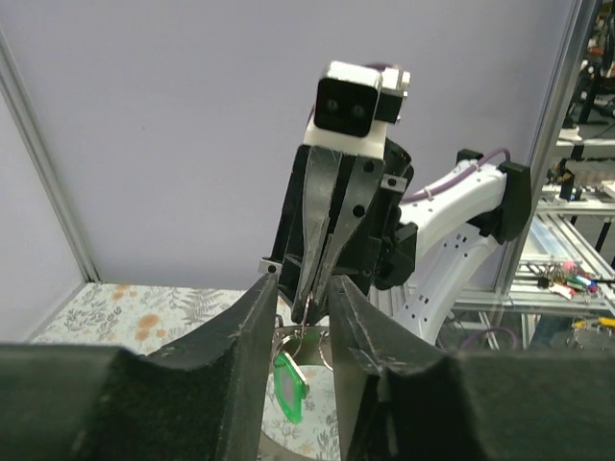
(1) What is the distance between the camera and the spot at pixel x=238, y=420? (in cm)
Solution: Maybe 6.8 centimetres.
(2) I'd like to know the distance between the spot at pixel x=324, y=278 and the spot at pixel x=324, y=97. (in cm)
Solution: About 12.8 centimetres.
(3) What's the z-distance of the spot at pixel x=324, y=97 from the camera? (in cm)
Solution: Roughly 24.8 centimetres.
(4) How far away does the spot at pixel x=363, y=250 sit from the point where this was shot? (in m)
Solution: The depth is 0.246 metres.
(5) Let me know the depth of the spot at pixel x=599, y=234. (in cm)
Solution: 161.2 centimetres or so.
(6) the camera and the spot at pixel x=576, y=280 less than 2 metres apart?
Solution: yes
